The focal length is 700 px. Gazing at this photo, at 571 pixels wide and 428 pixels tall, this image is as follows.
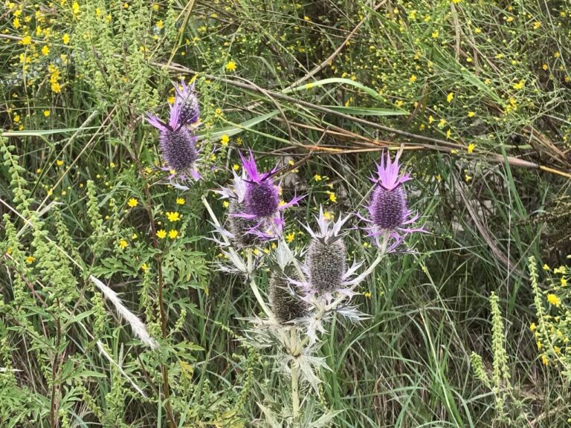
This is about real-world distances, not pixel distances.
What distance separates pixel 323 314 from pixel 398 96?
148 centimetres

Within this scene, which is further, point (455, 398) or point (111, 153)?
point (111, 153)

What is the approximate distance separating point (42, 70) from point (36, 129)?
378 millimetres

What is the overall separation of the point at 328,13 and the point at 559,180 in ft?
4.35

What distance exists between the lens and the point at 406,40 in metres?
2.81

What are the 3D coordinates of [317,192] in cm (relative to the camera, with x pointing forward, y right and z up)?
(282, 13, 9)

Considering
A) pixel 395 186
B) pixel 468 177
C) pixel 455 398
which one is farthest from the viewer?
pixel 468 177

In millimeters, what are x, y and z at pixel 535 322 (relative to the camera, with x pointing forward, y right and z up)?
(2506, 893, -389)

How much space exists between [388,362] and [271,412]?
715mm

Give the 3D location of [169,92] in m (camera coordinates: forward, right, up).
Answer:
(3.08, -0.51, 0.53)

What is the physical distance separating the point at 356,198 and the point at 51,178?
1.23m

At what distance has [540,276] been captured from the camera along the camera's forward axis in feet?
8.86

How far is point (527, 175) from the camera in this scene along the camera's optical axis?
290 cm

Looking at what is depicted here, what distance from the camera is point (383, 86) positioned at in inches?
123

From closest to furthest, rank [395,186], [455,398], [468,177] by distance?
[395,186] < [455,398] < [468,177]

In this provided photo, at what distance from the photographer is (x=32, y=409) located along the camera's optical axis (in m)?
1.57

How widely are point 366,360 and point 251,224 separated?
91 centimetres

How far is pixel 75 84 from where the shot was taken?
304 centimetres

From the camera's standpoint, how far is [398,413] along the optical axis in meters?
2.28

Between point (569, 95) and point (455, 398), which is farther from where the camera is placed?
point (569, 95)

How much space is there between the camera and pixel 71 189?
9.18ft

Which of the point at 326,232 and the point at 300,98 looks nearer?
the point at 326,232

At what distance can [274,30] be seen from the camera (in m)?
3.19
